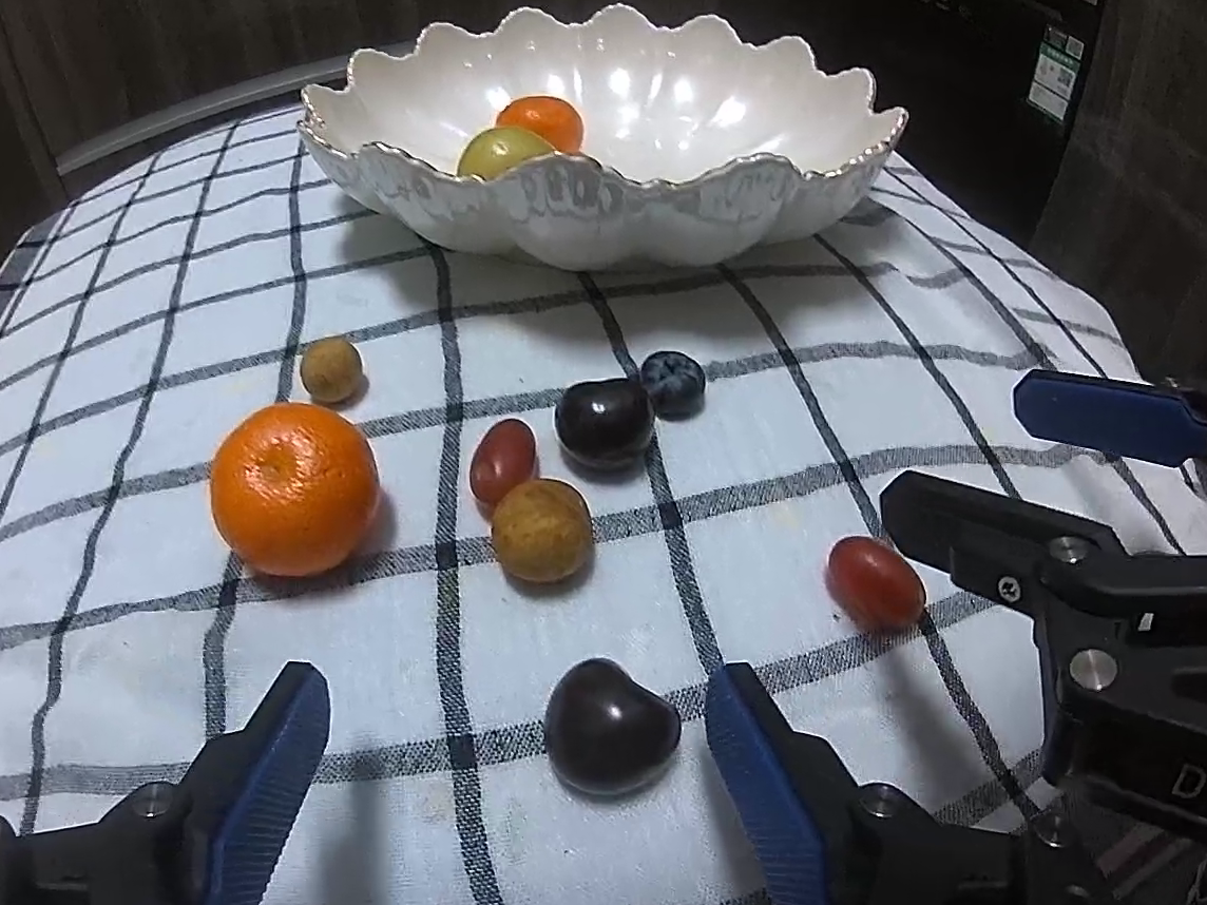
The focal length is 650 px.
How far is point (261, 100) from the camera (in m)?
0.712
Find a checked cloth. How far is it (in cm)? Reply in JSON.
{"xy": [121, 588], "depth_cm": 17.2}
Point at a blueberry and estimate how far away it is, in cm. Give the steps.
Location: (671, 381)
Edges: (661, 350), (689, 417)
Span in the image = √((689 - 661)² + (417 - 350)²) = 73 px
True span ≈ 2.3 cm
Depth = focal length × true span / span in the image = 650 × 2.3 / 73 = 20.5 cm
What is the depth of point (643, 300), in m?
0.241
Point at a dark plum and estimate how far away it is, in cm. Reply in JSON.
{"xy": [610, 739], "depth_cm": 12.2}
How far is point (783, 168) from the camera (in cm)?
17.0
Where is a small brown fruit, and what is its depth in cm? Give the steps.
Location: (331, 366)
Edges: (300, 380), (363, 365)
Span in the image = √((363 - 300)² + (380 - 365)²) = 65 px
True span ≈ 2.2 cm
Depth = focal length × true span / span in the image = 650 × 2.2 / 65 = 22.0 cm
